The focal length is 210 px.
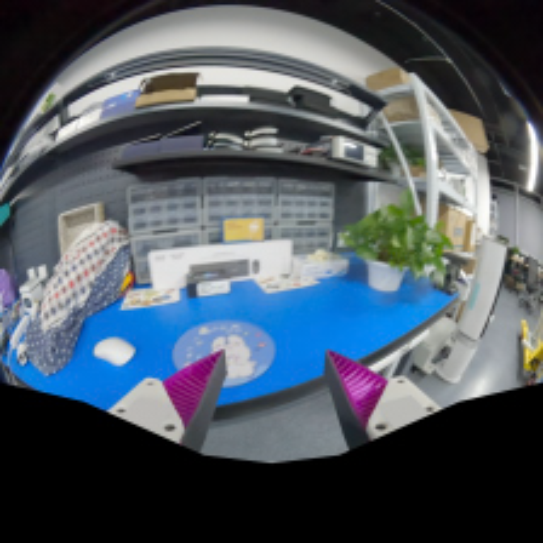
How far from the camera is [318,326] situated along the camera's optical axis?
1.657 feet

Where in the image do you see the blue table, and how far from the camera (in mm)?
(316,318), 539 mm

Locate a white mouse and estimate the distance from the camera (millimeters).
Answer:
(115,352), 325 millimeters

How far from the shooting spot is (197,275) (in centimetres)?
68.8

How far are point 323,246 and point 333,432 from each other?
974 mm

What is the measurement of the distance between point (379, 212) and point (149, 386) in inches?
33.48

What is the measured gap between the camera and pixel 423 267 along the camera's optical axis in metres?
0.475

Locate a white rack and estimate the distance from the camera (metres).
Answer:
[430, 149], 0.577 metres

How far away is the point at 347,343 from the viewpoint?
0.433m

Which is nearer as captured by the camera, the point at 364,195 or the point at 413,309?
the point at 413,309

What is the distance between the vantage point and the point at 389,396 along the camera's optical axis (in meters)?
0.077

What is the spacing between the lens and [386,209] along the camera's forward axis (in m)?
0.693

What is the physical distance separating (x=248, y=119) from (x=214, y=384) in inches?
37.47

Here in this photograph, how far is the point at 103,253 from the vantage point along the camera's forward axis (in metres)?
0.556

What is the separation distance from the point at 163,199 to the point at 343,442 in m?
1.357

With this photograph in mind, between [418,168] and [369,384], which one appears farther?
[418,168]

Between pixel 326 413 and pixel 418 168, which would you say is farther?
pixel 326 413

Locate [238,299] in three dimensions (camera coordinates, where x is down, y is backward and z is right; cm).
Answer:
(8.8, -64.5, -10.2)

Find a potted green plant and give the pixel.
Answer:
(389, 238)

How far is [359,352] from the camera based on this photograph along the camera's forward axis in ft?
1.305

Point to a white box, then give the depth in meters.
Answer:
(243,260), 0.764 meters

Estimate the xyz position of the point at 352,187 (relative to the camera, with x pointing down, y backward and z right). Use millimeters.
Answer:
(-471, -1080, 458)
